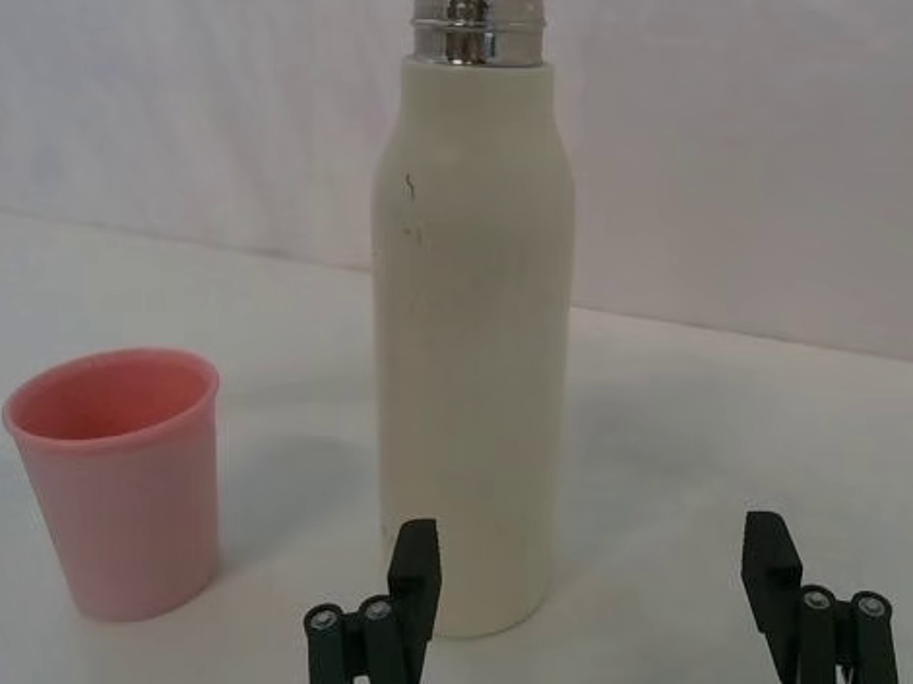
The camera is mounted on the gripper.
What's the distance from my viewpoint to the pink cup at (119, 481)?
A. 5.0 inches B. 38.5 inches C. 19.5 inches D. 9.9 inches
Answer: D.
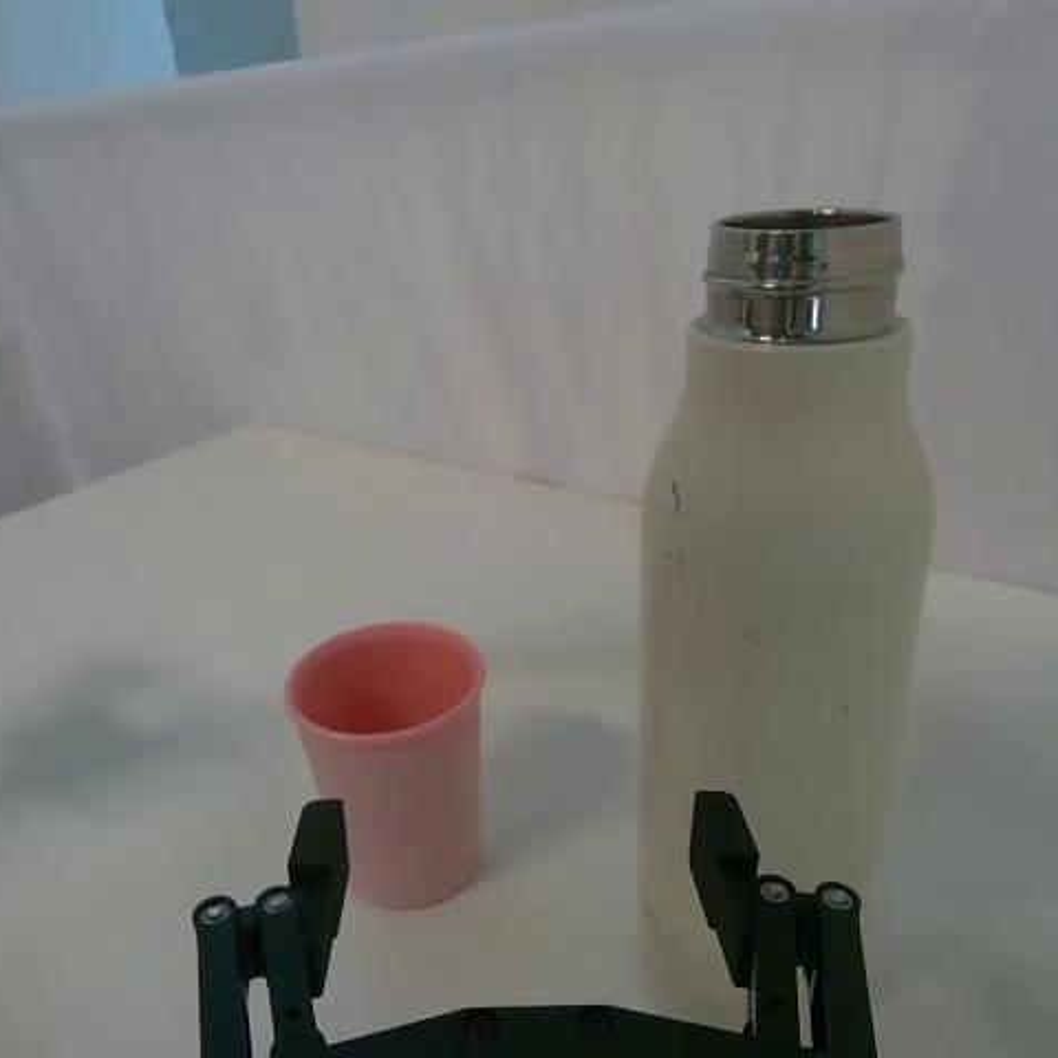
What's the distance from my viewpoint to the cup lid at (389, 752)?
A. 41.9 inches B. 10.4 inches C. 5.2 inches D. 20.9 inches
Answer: B.
